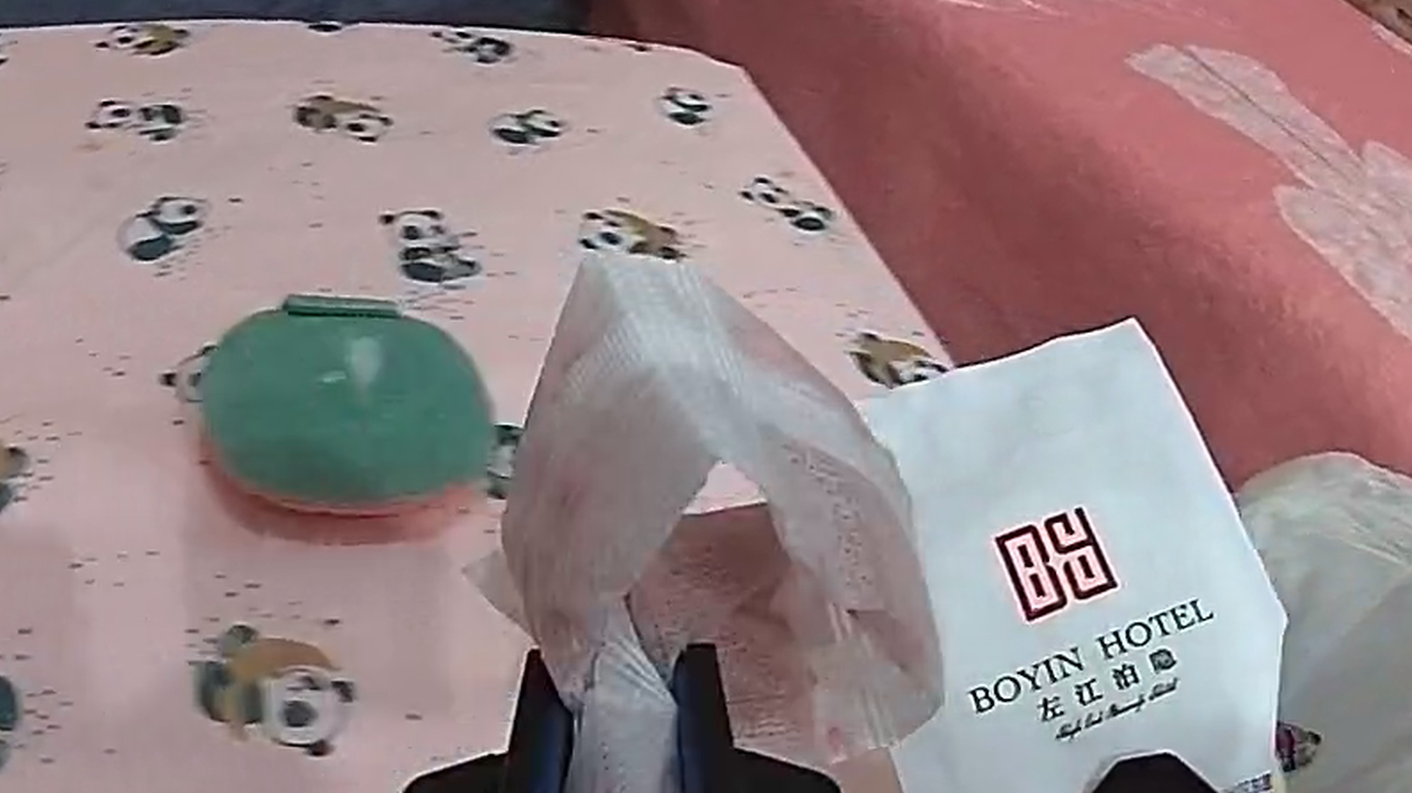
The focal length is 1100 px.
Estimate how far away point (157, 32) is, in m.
0.403
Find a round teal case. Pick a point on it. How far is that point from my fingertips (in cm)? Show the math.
Where the fingertips would meet: pixel (617, 681), depth ≈ 13.1 cm
Round teal case: pixel (353, 408), depth ≈ 24.5 cm
Forward = object depth - fingertip depth = 24.5 - 13.1 = 11.4 cm
Right of the fingertips ≈ -6.0 cm
Down from the fingertips ≈ -3.2 cm
Distance = √(forward² + right² + down²) = √(11.4² + (-6.0)² + (-3.2)²) = 13.3 cm
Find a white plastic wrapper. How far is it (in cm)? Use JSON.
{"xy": [1105, 601], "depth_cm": 14.8}
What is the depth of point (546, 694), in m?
0.108
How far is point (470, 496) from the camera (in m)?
0.282
